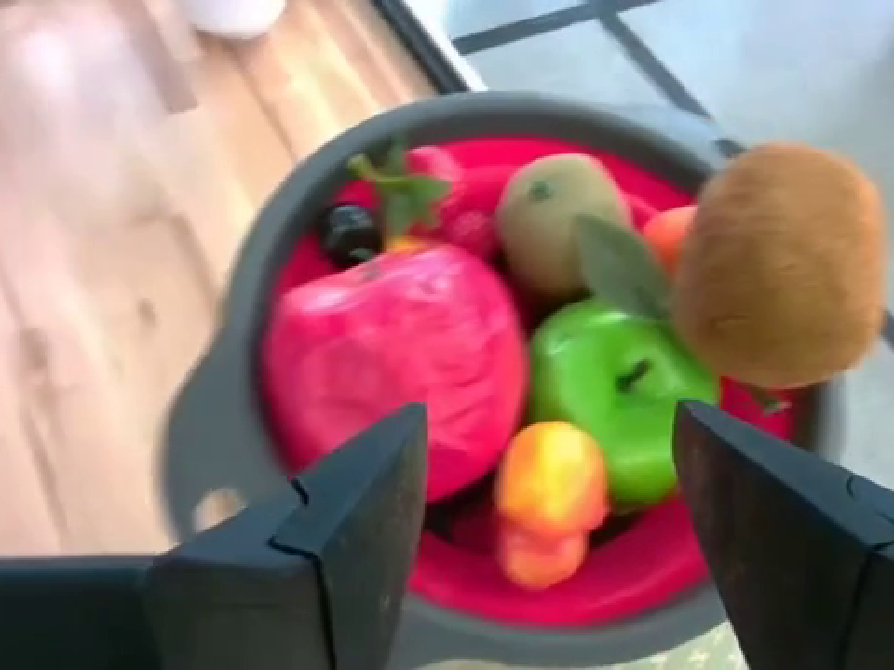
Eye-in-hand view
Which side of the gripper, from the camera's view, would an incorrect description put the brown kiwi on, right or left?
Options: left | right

left

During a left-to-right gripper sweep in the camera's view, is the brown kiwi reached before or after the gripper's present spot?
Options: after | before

after

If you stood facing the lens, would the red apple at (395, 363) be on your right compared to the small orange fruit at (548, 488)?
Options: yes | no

yes

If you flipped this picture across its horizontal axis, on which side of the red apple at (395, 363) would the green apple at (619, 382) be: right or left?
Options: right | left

right

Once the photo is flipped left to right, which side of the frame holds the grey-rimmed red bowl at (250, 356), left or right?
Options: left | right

right

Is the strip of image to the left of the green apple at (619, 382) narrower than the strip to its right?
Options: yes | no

no

